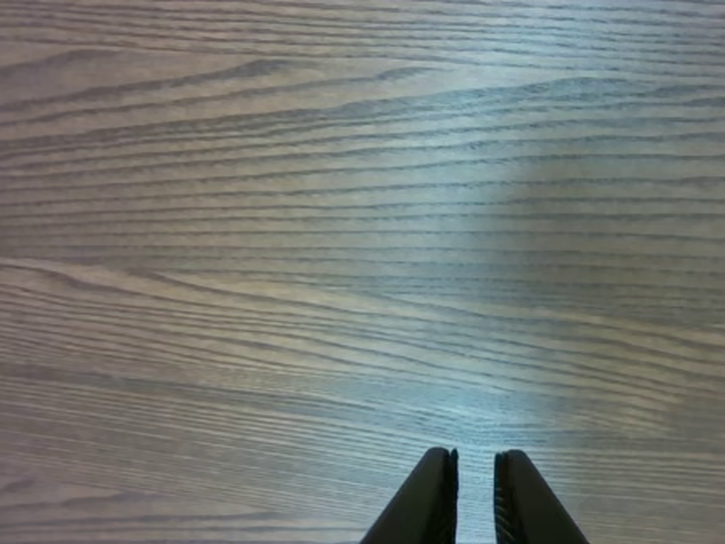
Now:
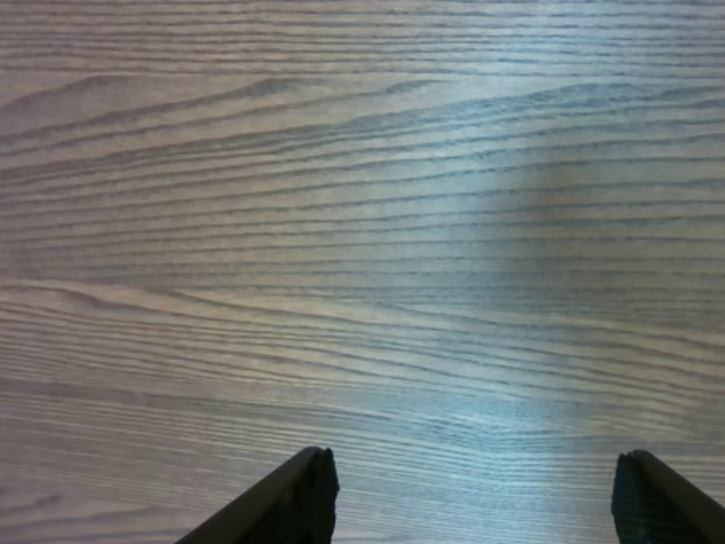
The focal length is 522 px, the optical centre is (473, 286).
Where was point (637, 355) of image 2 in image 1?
[622, 351]
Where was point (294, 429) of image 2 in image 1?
[275, 417]
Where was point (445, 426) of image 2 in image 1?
[428, 417]
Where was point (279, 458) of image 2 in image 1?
[260, 446]
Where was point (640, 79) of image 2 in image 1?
[635, 75]
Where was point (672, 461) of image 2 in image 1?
[652, 457]
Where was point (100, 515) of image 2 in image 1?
[73, 501]
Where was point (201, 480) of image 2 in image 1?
[179, 467]
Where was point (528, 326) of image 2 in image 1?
[515, 319]
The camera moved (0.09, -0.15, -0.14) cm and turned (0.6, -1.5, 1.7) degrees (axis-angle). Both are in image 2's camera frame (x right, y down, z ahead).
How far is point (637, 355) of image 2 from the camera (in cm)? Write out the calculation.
Same point in image 1: (622, 351)
Lens distortion: small
Without the rotation = (622, 351) rotated by (-0.6, 1.5, -1.7) degrees = (639, 352)
Disparity in y = 352 - 355 = -3 px, too small to triangulate
Depth by eye: about 28.7 cm
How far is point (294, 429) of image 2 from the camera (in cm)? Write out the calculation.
Same point in image 1: (275, 417)
Lens distortion: small
Without the rotation = (275, 417) rotated by (-0.6, 1.5, -1.7) degrees = (294, 427)
Disparity in y = 427 - 429 = -2 px, too small to triangulate
Depth by eye: about 33.0 cm
